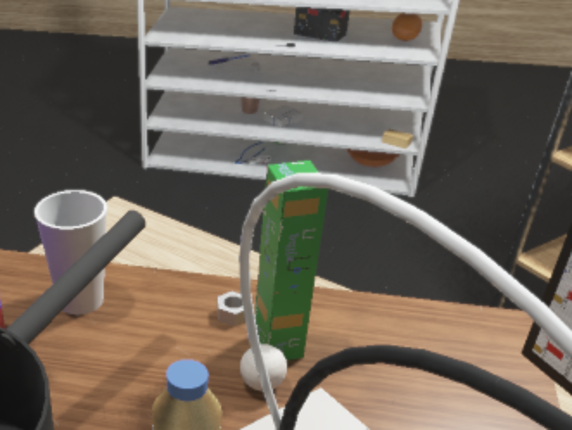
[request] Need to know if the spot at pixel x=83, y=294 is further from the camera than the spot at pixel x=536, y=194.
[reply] Nope.
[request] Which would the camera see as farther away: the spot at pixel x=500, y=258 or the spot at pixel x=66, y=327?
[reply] The spot at pixel x=500, y=258.
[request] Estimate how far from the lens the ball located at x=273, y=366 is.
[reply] 68.6 cm.
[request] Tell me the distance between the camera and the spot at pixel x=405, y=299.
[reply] 84.5 cm.
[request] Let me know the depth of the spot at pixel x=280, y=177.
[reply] 65.8 cm.
